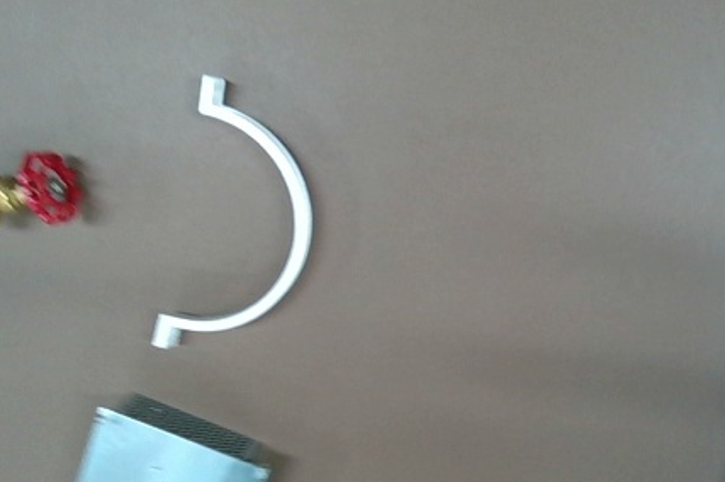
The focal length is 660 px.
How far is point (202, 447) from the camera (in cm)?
48.3
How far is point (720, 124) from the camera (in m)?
0.463
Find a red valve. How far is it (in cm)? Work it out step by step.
Pixel: (50, 185)
Endpoints: (36, 151), (64, 221)
Span in the image = sqrt((64 - 36)^2 + (221 - 151)^2) = 75 px
True span: about 4.9 cm
Distance = focal length * true span / span in the image = 660 * 4.9 / 75 = 43.1 cm
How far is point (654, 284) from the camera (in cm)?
48.8
